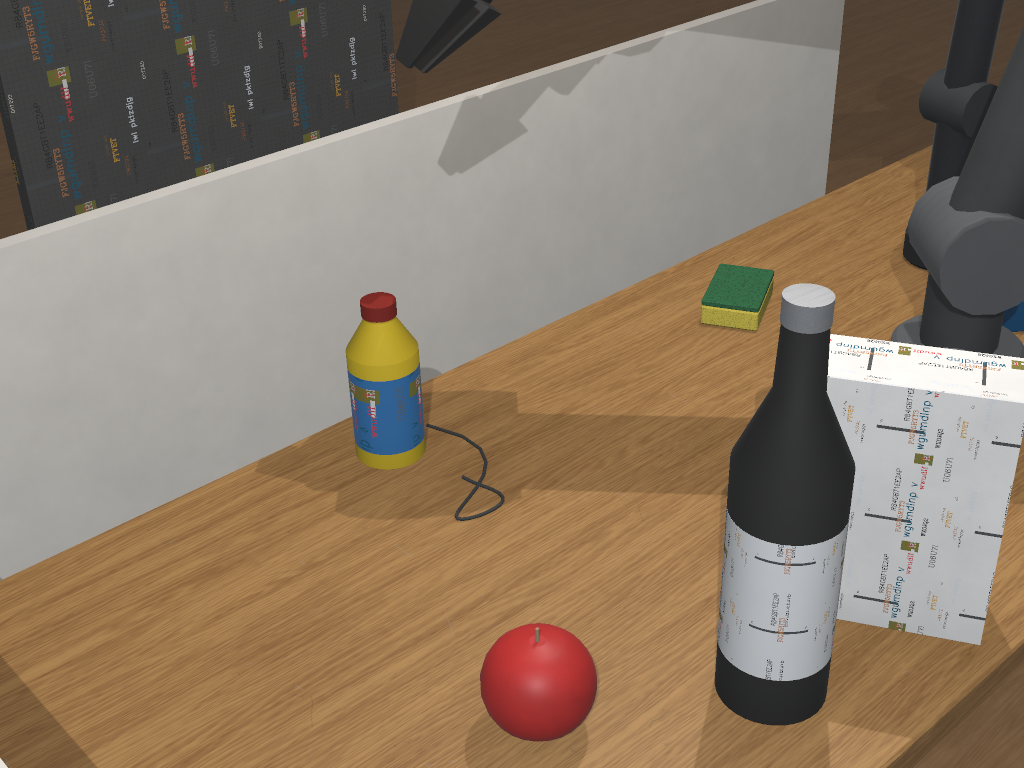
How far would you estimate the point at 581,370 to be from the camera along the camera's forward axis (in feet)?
4.243

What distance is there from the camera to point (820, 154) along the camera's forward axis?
6.931 ft

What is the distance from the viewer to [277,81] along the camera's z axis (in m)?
2.854

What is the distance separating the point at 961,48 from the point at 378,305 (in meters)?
0.674

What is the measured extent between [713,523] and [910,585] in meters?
0.184

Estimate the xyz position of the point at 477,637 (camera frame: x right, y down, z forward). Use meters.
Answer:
(-0.025, 0.184, 0.970)

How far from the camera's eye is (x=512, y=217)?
1689mm

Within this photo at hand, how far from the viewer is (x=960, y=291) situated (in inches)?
46.08

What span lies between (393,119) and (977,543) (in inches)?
33.69

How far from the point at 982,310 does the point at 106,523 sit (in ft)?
2.997

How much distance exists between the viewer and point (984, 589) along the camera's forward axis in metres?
0.923

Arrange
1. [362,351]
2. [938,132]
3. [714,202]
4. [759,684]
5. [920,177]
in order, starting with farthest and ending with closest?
1. [714,202]
2. [920,177]
3. [938,132]
4. [362,351]
5. [759,684]

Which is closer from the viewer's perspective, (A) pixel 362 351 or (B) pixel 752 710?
(B) pixel 752 710

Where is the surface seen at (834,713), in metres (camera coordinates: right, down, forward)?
(0.216, 0.221, 0.896)

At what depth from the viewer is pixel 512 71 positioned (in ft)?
14.798

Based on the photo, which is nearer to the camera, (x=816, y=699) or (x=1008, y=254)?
(x=816, y=699)

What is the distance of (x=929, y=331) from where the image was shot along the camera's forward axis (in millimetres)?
1234

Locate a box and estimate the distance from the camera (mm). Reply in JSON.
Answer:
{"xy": [925, 480], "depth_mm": 895}
